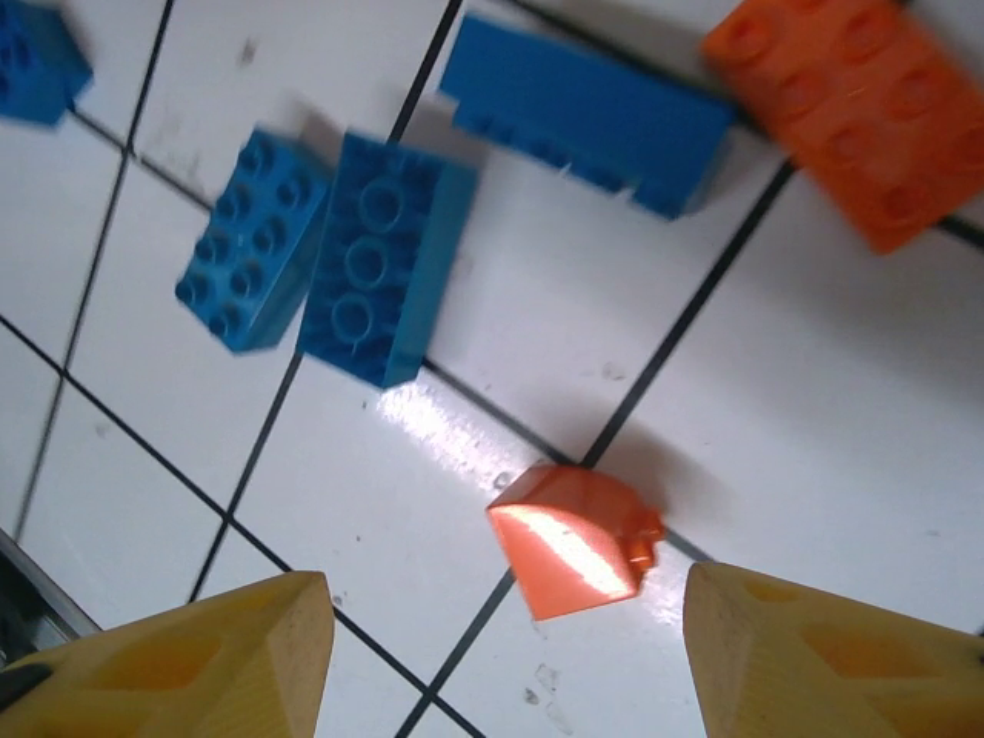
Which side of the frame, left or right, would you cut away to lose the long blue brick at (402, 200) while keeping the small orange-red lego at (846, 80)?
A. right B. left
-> B
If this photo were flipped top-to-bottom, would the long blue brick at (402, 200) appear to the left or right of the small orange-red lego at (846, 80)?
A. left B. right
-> A
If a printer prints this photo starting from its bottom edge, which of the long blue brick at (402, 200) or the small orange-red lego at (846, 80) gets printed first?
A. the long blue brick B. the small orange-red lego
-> A
